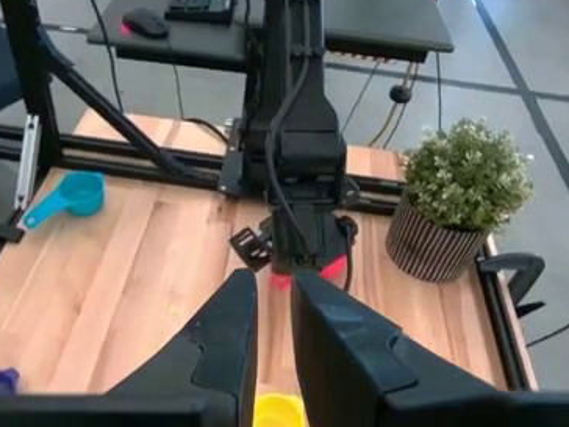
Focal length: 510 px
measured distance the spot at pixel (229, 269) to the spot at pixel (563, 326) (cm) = 164.5
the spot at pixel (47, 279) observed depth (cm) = 69.3
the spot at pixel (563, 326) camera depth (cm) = 195.1
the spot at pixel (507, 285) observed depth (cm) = 81.5
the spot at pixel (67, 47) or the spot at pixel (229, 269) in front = spot at pixel (229, 269)
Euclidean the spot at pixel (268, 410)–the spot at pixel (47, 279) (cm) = 35.9
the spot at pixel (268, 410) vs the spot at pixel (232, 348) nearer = spot at pixel (232, 348)
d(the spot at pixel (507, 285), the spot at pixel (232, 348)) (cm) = 82.6
